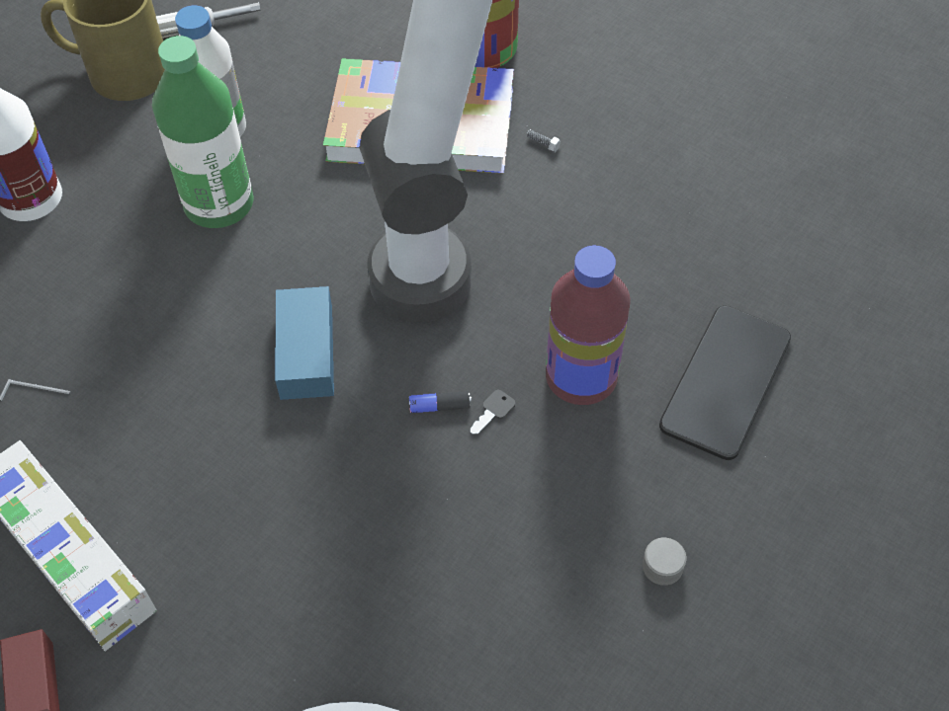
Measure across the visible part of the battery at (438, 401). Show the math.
Physical span ≈ 5.0 cm
Edge pixels: (409, 404), (470, 399)
Span in the image = √((470 - 409)² + (404 - 399)²) = 61 px
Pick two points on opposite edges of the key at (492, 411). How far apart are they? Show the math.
Physical span ≈ 4.5 cm
Edge pixels: (471, 433), (508, 396)
Span in the image = √((508 - 471)² + (433 - 396)²) = 52 px
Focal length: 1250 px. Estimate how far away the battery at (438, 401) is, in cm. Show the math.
Depth = focal length · physical span / span in the image = 1250 · 5.0 / 61 = 102.5 cm
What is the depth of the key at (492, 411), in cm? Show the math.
Depth = focal length · physical span / span in the image = 1250 · 4.5 / 52 = 108.2 cm
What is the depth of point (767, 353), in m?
1.064
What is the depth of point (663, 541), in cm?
95.6
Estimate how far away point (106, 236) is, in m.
1.150
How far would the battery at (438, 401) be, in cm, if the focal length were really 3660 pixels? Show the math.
Depth = focal length · physical span / span in the image = 3660 · 5.0 / 61 = 300.0 cm
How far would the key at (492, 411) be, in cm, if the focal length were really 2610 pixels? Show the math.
Depth = focal length · physical span / span in the image = 2610 · 4.5 / 52 = 225.9 cm
